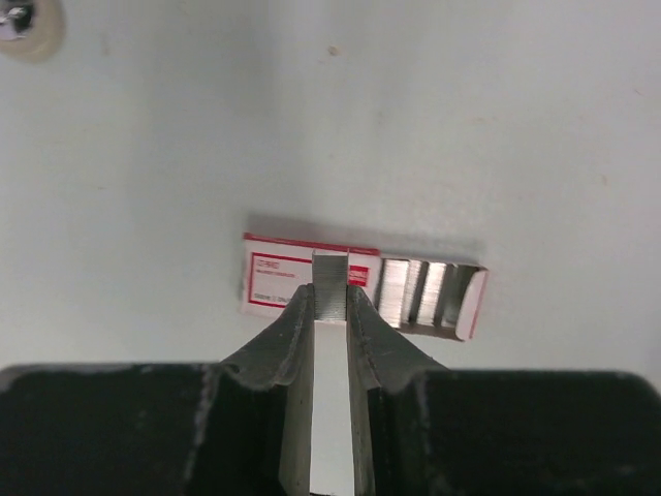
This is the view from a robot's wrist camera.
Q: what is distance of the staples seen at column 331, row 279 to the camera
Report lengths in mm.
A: Looks like 144 mm.
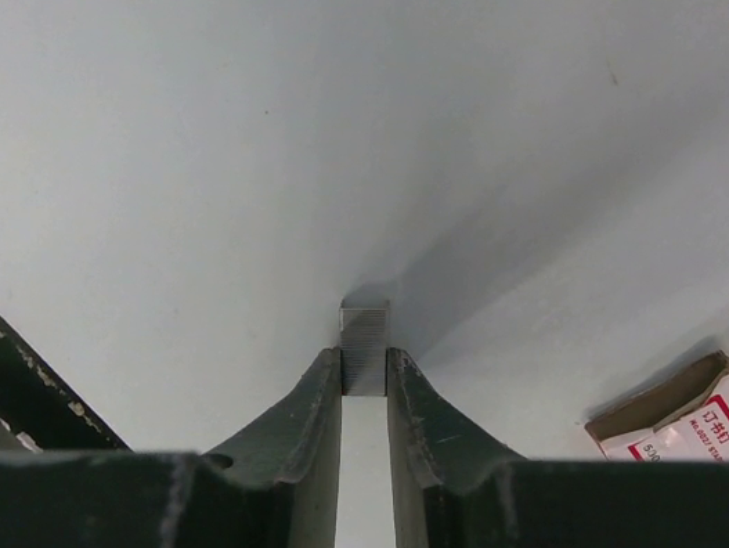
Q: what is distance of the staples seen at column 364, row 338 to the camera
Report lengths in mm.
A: Looks like 147 mm.
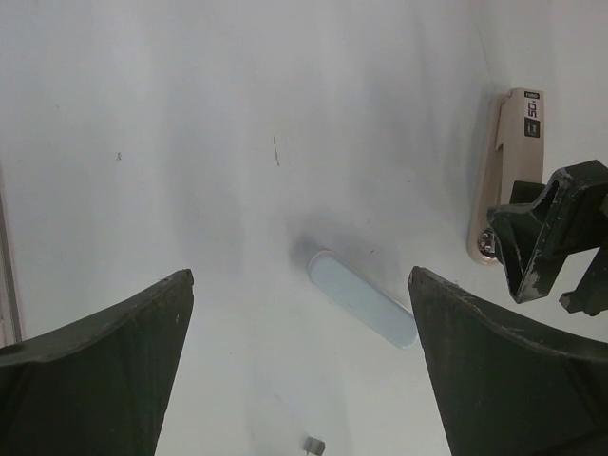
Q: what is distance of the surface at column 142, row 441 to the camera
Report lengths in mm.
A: Looks like 103 mm.
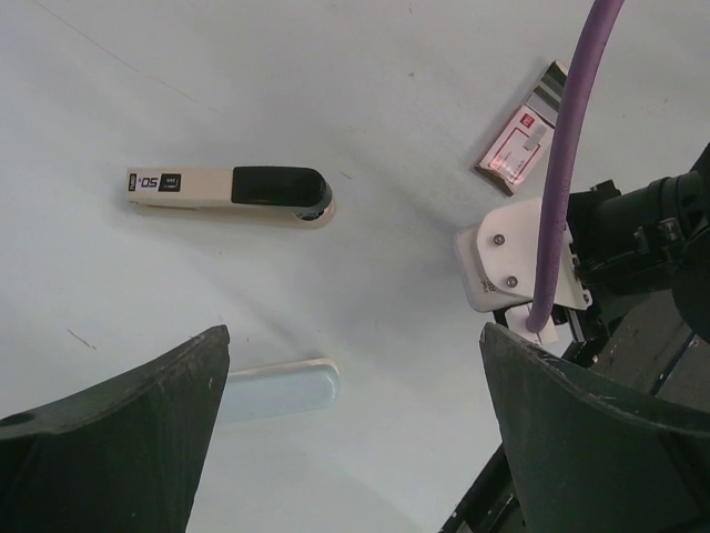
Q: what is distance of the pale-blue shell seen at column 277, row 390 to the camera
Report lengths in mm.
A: Looks like 298 mm.
